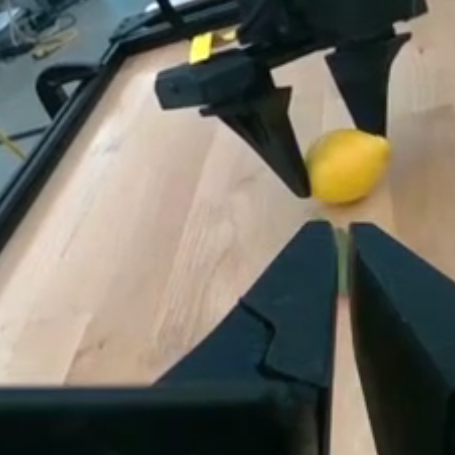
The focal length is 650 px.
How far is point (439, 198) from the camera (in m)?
0.373
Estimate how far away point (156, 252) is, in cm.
42.6
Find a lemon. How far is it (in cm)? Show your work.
Pixel: (349, 154)
Endpoints: (307, 167), (385, 167)
Span in pixels = 385 − 307 = 78 px
Physical span ≈ 4.7 cm
Distance = focal length × physical span ÷ span in pixels = 650 × 4.7 ÷ 78 = 39.2 cm
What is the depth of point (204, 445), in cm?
3.6
